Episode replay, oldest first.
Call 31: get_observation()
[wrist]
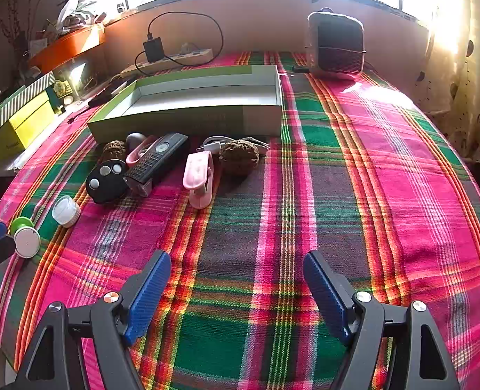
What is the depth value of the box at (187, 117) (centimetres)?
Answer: About 20.5 cm.
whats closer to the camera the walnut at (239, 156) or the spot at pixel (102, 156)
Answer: The walnut at (239, 156).
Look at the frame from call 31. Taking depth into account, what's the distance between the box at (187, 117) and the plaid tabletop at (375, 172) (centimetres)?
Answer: About 19.2 cm.
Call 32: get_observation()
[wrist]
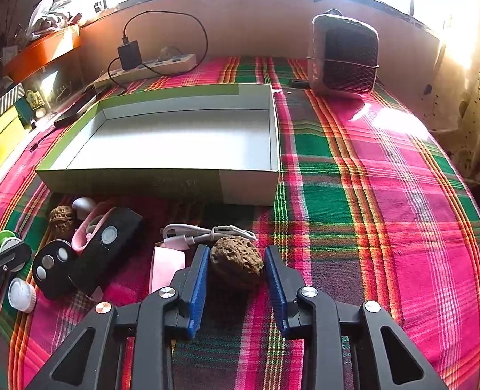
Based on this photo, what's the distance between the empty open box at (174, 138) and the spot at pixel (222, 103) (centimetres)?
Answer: About 7.5 cm.
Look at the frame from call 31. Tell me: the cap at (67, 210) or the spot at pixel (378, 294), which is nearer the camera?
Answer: The spot at pixel (378, 294).
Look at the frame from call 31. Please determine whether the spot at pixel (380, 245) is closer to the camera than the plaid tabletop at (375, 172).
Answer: Yes.
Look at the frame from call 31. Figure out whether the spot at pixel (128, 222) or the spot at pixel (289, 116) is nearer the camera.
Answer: The spot at pixel (128, 222).
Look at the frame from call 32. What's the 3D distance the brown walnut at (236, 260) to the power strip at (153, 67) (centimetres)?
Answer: About 44.5 cm.
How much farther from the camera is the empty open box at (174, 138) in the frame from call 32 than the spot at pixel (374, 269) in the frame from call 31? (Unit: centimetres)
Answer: 10.1 cm.
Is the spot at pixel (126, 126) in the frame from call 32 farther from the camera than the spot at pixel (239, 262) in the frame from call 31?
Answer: Yes.
